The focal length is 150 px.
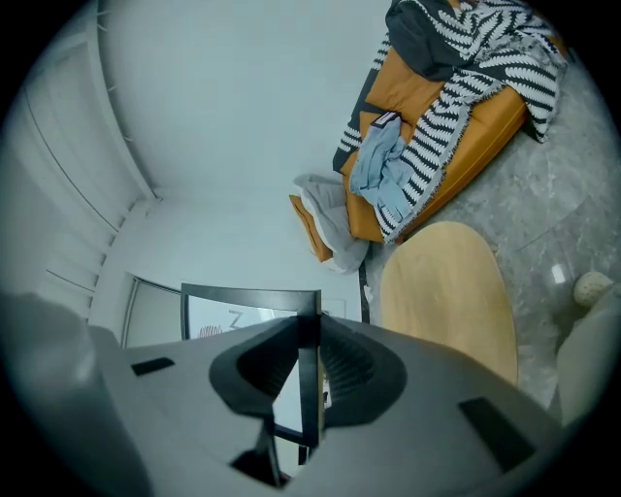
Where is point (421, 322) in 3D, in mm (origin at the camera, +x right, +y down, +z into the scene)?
(383, 257, 392)

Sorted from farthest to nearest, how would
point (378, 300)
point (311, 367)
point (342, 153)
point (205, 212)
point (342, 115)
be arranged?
point (205, 212)
point (378, 300)
point (342, 153)
point (342, 115)
point (311, 367)

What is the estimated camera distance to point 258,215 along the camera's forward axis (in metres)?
1.51

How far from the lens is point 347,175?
1.03 metres

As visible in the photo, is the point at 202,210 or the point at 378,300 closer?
the point at 378,300

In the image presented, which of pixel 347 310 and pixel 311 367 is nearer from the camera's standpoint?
pixel 311 367

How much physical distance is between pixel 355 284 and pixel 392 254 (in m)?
0.91

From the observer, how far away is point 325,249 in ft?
3.03

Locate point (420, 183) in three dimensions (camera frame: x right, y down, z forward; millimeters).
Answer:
(515, -291, 547)

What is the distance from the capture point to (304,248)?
1468 millimetres

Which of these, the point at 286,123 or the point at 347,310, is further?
the point at 347,310

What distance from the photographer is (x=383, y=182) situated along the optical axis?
723 mm

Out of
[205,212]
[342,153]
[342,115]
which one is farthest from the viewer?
[205,212]

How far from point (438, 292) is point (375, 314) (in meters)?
1.05

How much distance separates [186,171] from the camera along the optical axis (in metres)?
1.11

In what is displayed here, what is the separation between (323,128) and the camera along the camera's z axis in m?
0.86

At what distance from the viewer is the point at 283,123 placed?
0.83 m

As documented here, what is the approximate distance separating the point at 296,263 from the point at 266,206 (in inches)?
28.95

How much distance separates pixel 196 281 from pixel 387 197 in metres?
1.57

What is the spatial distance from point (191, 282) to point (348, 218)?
1387 mm

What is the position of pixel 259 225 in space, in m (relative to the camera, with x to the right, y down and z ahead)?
(-0.508, -0.221, 1.462)

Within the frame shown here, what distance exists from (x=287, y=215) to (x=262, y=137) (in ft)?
2.71

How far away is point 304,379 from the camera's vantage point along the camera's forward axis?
102mm
